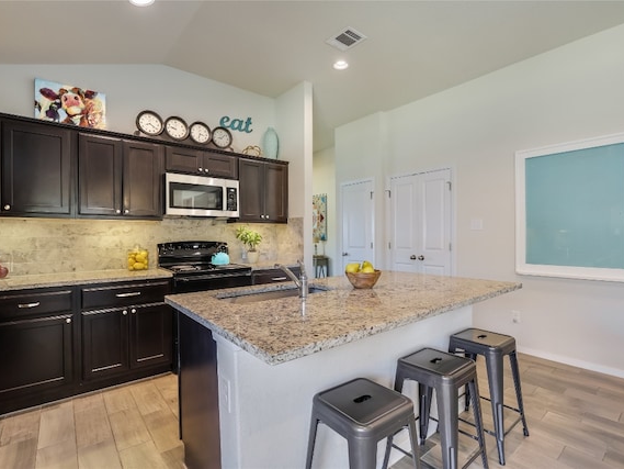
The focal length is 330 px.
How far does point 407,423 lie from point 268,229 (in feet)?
11.4

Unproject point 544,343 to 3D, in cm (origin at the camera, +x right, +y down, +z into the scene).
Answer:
(239, 111, 329)

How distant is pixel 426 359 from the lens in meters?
1.71

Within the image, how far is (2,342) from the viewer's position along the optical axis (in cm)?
241

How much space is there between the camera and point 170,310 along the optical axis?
10.1 ft

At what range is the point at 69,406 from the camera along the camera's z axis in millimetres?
2548

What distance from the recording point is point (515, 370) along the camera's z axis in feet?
6.67

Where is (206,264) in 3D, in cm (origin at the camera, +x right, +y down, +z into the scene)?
(-120, 34, 381)

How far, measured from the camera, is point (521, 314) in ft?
11.4

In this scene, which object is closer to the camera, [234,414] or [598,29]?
[234,414]

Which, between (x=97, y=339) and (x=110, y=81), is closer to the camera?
(x=97, y=339)

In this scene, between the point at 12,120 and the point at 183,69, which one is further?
the point at 183,69

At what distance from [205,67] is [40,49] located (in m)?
1.46

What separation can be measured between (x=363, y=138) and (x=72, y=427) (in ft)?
15.3

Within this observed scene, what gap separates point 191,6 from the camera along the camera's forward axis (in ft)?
8.75

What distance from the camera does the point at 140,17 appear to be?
106 inches

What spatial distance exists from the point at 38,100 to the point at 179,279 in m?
2.03

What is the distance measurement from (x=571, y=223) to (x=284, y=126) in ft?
11.3

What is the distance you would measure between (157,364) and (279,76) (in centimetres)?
333

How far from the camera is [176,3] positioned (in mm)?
2605

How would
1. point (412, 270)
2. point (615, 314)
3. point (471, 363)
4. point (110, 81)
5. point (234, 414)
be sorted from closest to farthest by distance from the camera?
1. point (234, 414)
2. point (471, 363)
3. point (615, 314)
4. point (110, 81)
5. point (412, 270)

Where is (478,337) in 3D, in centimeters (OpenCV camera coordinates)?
(106, 66, 206)

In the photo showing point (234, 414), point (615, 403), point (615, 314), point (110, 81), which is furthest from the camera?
point (110, 81)
